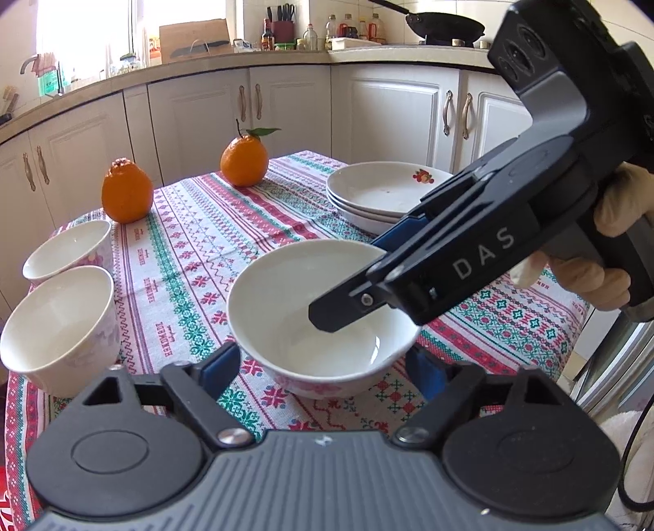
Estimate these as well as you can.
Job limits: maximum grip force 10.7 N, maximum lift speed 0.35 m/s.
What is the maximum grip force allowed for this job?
The maximum grip force is 10.7 N.
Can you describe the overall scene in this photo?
A table in a kitchen is covered with a colorful patterned cloth and holds white bowls, a stack of plates and two orange fruits. A black hand-held gripper reaches in from the right, and another black device is at the bottom edge. Pale cabinets and a countertop with kitchen items are in the background.
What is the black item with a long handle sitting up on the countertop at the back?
It is a frying pan or wok.
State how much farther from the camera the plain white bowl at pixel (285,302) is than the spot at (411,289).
About 100 millimeters further away.
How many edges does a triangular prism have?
Nine edges
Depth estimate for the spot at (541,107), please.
That's 108 millimeters.
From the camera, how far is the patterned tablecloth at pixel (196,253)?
305 millimeters, roughly.
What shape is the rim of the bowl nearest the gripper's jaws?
The bowl's rim is round.
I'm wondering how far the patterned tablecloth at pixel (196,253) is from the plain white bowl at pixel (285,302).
Looks like 165 millimeters.
